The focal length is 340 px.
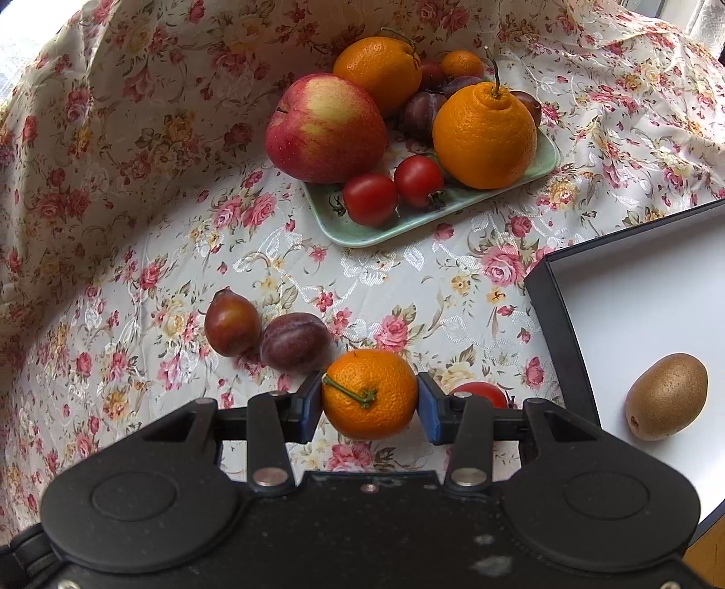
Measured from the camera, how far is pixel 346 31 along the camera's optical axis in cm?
20.2

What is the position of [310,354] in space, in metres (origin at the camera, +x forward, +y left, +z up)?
(0.175, 0.033, -0.030)

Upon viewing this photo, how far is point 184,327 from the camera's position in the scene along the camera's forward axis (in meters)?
0.21

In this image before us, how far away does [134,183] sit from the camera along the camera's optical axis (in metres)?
0.22

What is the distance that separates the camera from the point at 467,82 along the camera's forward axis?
0.21 m

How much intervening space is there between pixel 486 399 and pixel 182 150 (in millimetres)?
270

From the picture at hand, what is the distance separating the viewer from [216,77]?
187mm

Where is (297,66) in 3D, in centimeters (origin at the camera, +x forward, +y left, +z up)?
(21.3, 5.8, 17.9)

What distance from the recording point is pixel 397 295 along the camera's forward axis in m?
0.20

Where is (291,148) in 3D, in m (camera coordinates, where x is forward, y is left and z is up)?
(0.177, 0.046, 0.085)

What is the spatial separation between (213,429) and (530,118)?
22.1cm

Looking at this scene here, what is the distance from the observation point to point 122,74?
0.15 metres

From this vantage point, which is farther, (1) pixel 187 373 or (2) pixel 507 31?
(2) pixel 507 31

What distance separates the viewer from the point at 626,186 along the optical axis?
0.20 meters

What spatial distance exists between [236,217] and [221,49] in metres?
0.13

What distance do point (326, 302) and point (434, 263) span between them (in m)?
0.07

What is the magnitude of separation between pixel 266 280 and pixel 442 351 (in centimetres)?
12.2

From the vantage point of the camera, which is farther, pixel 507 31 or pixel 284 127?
pixel 507 31

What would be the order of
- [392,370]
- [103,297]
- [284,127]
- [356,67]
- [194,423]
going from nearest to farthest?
[194,423] → [392,370] → [284,127] → [356,67] → [103,297]

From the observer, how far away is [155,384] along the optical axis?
20.2 centimetres

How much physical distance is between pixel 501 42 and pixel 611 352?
0.993 ft

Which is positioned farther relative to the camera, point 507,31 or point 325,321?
point 507,31

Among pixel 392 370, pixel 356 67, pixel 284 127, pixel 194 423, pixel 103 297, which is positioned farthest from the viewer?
pixel 103 297
